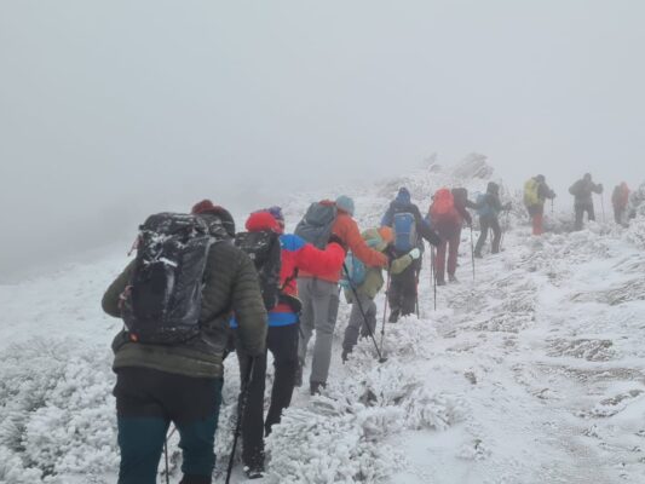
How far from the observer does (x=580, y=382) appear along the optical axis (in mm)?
6091

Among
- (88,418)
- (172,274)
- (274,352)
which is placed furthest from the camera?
(88,418)

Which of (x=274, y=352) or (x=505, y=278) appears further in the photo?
(x=505, y=278)

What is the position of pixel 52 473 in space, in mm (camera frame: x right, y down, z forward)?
(-2908, 2499, 5571)

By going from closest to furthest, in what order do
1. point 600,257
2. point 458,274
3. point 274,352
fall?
point 274,352 → point 600,257 → point 458,274

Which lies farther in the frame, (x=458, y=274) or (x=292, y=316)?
(x=458, y=274)

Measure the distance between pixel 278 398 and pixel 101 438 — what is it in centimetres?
225

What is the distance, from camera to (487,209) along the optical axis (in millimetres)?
16862

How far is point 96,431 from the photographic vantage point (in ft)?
19.7

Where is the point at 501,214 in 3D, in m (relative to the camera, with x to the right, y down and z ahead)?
(8.16, -1.24, 23.12)

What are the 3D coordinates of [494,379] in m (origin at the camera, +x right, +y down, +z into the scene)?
(2.13, 1.70, 6.29)

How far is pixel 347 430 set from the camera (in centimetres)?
466

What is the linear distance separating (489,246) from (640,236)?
25.1 ft

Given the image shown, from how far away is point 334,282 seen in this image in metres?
6.56

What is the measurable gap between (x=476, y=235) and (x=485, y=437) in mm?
17483

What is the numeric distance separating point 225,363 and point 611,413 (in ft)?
17.7

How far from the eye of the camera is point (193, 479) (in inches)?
149

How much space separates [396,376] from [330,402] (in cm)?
85

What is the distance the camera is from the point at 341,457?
4.23 m

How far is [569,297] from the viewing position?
969 centimetres

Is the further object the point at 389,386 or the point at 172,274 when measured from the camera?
the point at 389,386

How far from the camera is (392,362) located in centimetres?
605

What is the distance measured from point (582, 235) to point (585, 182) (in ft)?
17.4
